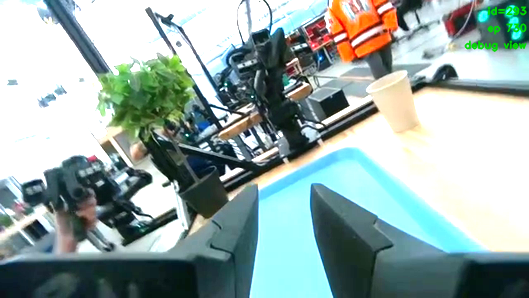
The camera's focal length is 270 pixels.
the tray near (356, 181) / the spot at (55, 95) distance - 512 cm
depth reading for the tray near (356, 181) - 49 cm
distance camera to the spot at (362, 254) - 7 cm
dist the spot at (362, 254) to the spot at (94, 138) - 520 cm
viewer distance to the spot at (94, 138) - 441 cm
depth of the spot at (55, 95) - 415 cm
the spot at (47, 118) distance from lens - 407 cm
